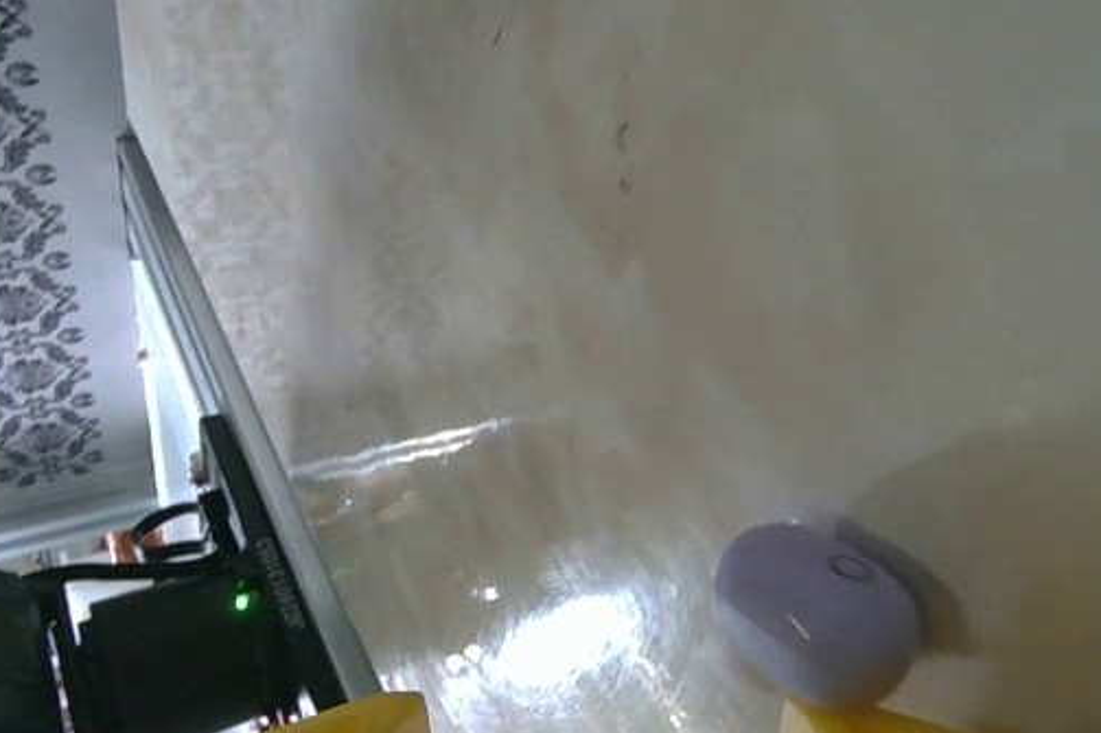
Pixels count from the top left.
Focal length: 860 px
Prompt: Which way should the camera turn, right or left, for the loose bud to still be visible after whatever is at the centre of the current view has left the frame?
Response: Right.

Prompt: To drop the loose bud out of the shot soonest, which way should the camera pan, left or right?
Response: Left.

